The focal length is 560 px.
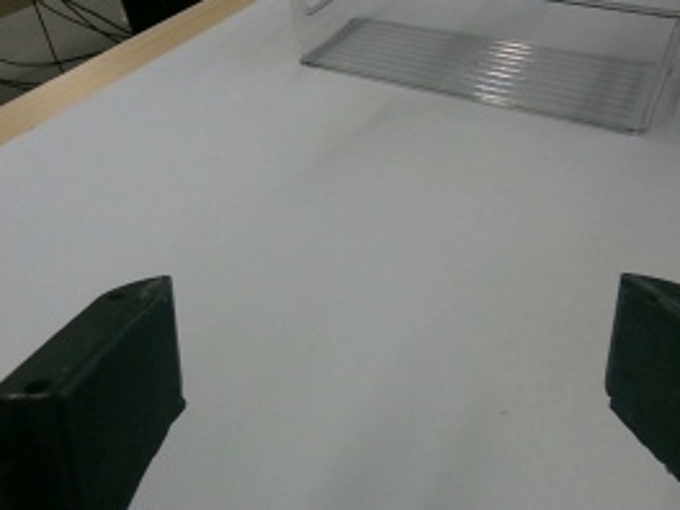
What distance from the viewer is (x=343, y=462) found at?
198 millimetres

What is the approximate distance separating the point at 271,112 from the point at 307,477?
0.263 metres

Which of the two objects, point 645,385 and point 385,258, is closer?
point 645,385

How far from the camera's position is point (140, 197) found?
32.5cm

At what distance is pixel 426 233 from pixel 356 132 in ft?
0.346

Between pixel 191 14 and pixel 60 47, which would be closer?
pixel 191 14

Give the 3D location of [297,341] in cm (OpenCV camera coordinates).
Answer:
(-1.8, 3.7, 23.9)

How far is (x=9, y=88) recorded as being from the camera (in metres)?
1.918

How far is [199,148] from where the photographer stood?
359mm

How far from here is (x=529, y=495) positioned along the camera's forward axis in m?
0.184

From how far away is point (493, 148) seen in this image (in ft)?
1.098

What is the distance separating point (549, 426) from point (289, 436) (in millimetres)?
96

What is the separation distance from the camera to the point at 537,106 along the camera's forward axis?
13.88 inches

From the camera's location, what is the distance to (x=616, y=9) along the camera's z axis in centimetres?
29.9

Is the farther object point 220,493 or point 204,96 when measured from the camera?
point 204,96

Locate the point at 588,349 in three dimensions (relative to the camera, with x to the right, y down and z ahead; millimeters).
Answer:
(102, 38, 225)

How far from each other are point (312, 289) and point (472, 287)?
0.074m
